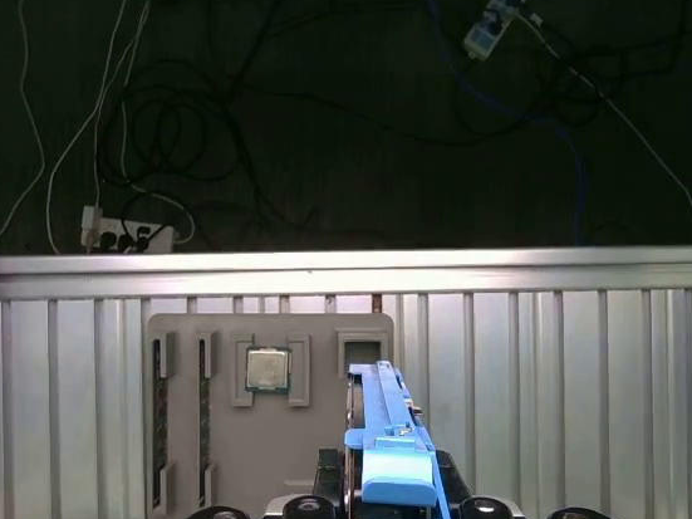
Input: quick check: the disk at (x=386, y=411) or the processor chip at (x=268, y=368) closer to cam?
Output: the disk
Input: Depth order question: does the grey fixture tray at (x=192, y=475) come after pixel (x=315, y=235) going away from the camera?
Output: no
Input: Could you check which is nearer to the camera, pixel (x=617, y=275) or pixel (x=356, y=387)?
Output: pixel (x=356, y=387)
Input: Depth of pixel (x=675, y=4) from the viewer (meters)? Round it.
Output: approximately 1.30 m
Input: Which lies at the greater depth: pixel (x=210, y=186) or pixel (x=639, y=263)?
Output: pixel (x=210, y=186)
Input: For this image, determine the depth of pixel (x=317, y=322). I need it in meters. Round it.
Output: approximately 0.42 m
